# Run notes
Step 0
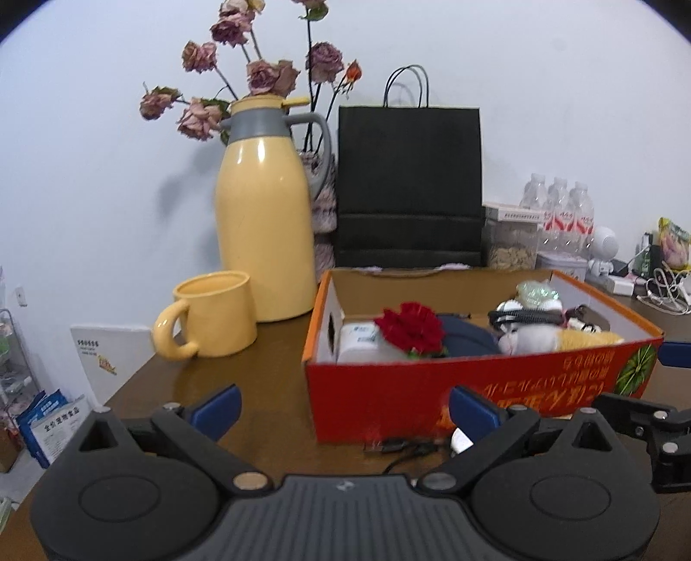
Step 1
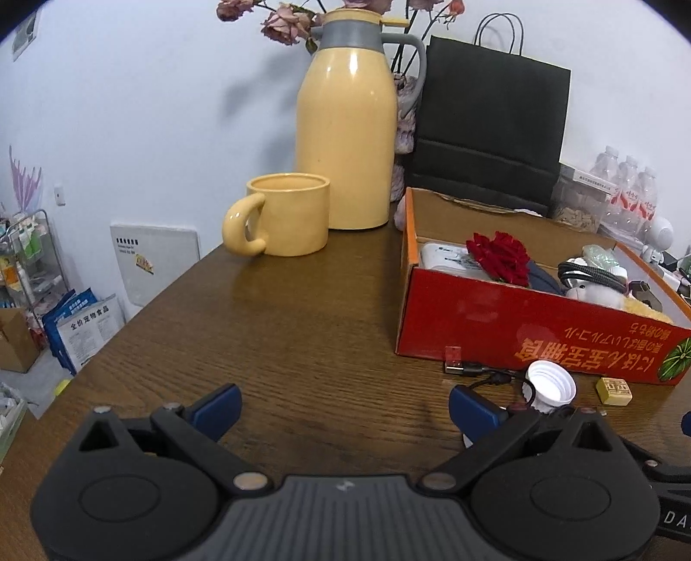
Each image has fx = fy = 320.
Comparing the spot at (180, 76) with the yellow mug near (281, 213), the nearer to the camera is the yellow mug near (281, 213).
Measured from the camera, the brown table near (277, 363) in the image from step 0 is 33 cm away.
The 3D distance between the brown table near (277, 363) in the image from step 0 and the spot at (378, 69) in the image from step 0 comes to 60 cm.
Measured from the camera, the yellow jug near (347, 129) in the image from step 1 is 35 cm away.
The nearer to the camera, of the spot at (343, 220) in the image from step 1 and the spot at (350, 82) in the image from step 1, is the spot at (350, 82) in the image from step 1.
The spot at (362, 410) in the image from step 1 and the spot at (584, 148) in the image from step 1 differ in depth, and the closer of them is the spot at (362, 410) in the image from step 1.
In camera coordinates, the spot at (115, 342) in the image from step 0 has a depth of 81 cm.
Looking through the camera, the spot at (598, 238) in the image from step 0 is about 55 cm away.
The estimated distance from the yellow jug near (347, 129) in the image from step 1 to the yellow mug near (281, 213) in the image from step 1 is 14 cm.
